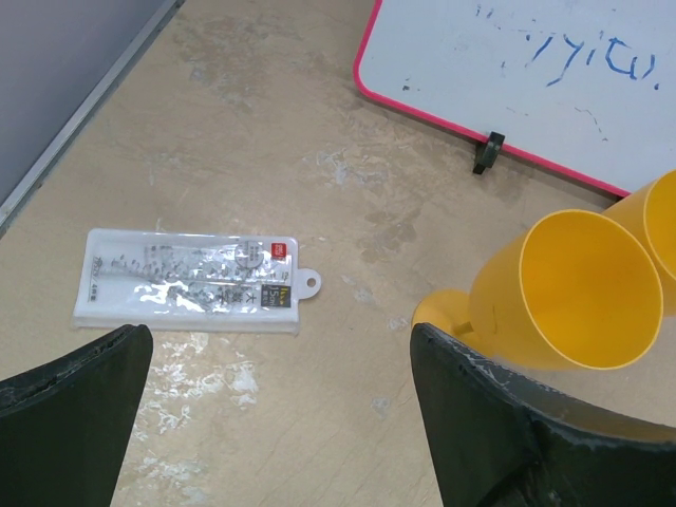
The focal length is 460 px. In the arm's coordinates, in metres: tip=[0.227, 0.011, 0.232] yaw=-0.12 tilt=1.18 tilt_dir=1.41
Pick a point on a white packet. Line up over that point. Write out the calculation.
White packet: at (175, 282)
Going straight down, the gripper lands at: (258, 385)
Gap right in the picture ≈ -0.071 m
Gap up in the picture ≈ 0.079 m
Picture right, in the arm's axes = (cos(yaw), sin(yaw)) = (cos(-0.12), sin(-0.12)) = (0.993, -0.120)
Picture up, in the arm's axes = (-sin(yaw), cos(yaw)) = (0.120, 0.993)
Move = gap right × picture right + gap up × picture up = -0.071 × (0.993, -0.120) + 0.079 × (0.120, 0.993) = (-0.061, 0.087) m
Target = tip + move = (0.227, 0.011) + (-0.061, 0.087) = (0.166, 0.098) m
Distance to move = √((-0.061)² + 0.087²) = 0.106 m
Lined up already (within 0.02 m)? 0.106 ≥ 0.02, so no
